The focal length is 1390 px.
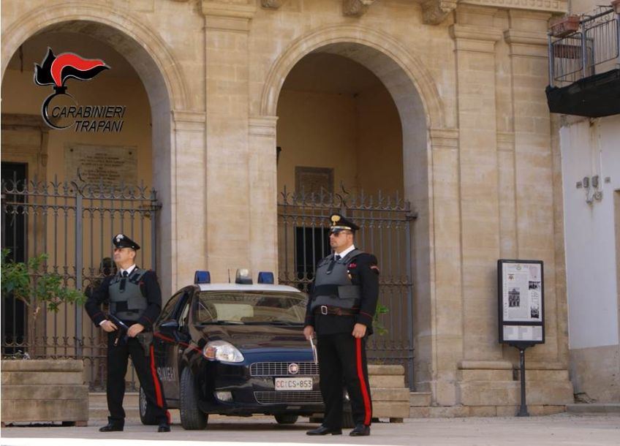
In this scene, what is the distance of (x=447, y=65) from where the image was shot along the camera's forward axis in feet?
64.2

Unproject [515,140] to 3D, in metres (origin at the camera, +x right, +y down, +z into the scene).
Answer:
(2.93, -1.17, 19.73)

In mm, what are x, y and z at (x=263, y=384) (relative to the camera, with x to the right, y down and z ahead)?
(-420, 1457, 12523)

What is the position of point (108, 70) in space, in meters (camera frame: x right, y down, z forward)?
(-3.26, -2.46, 22.39)

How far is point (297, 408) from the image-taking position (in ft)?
41.3

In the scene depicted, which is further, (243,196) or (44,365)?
(243,196)

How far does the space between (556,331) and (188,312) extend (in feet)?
25.3

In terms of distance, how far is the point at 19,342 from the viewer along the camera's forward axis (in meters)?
21.1

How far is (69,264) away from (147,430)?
29.1 feet

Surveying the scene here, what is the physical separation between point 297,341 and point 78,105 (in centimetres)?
1046

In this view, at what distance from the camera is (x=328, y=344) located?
1153cm

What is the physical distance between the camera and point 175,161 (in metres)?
17.7

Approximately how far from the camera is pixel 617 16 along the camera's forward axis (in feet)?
60.1

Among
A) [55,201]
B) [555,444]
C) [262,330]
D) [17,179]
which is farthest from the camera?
[17,179]

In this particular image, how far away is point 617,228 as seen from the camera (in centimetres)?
1898

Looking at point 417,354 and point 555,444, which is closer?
point 555,444

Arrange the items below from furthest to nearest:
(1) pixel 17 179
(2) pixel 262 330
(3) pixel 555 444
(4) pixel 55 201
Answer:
1. (1) pixel 17 179
2. (4) pixel 55 201
3. (2) pixel 262 330
4. (3) pixel 555 444

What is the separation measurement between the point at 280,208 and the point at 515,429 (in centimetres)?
922

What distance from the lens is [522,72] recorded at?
19.9 metres

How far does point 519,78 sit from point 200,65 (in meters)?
4.79

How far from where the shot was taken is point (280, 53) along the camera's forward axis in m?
18.5

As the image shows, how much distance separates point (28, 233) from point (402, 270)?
5829mm

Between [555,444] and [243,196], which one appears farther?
[243,196]
